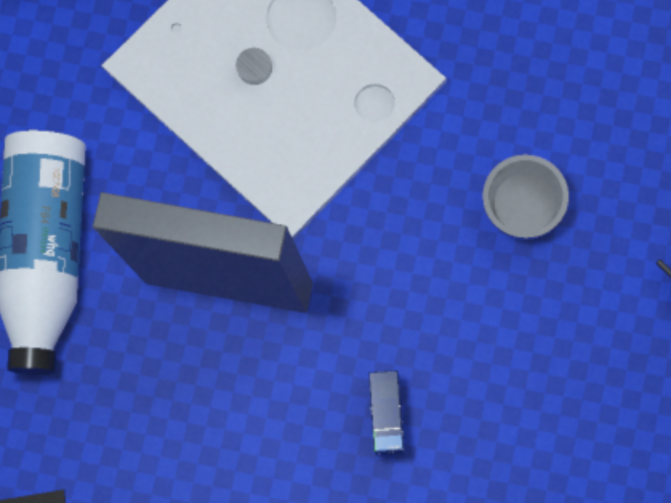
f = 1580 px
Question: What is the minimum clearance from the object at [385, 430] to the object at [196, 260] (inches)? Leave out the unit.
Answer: 2.4

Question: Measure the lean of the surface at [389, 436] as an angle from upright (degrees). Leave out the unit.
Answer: 90

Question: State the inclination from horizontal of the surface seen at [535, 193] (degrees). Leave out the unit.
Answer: 0

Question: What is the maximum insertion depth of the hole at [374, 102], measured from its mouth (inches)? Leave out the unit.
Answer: 0.2

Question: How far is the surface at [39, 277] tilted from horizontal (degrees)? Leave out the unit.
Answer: 19

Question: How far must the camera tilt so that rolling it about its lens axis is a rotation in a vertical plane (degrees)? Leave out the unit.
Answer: 75

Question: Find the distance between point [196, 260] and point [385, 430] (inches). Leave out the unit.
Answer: 6.5

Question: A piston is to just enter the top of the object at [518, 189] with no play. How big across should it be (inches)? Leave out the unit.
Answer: 1.9

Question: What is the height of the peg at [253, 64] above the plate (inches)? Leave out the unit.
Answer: 0.3

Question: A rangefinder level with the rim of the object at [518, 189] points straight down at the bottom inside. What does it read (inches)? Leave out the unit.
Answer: 0.7

